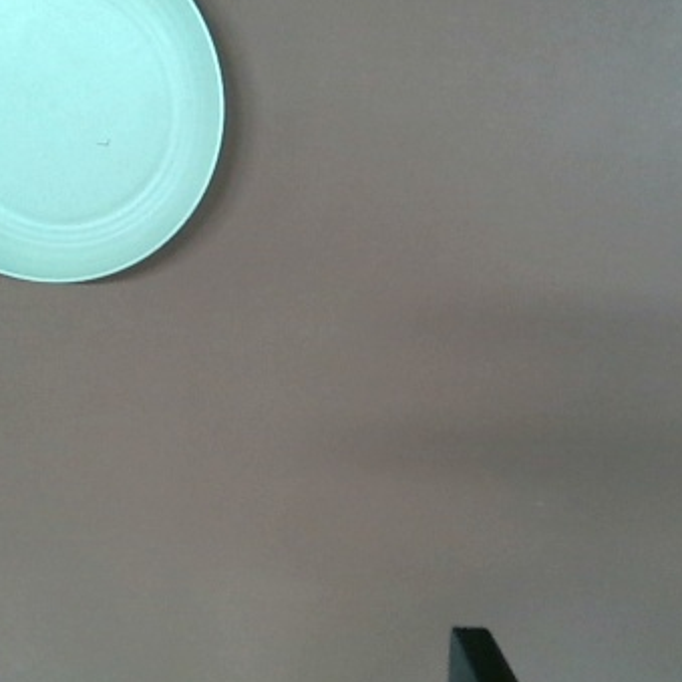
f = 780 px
- How far ahead, along the approach direction, is the mint green plate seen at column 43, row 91 from the gripper fingers?
(A) 364 millimetres (B) 198 millimetres
- (A)
- To point the jaws dead-on at the mint green plate, how much should they move horizontally and vertically in the gripper's frame?
(A) right 138 millimetres and down 191 millimetres (B) left 138 millimetres and down 191 millimetres (C) right 138 millimetres and up 191 millimetres (D) left 138 millimetres and up 191 millimetres
- (D)
